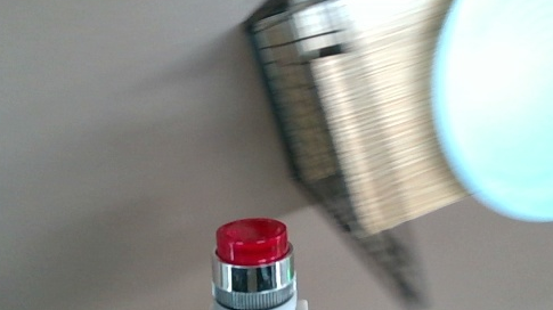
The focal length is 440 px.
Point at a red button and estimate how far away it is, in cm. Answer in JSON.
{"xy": [247, 243], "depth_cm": 14.1}
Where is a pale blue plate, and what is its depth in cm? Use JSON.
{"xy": [538, 87], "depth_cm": 28.1}
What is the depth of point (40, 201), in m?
0.40
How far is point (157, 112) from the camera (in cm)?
39.8
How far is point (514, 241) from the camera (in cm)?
51.5
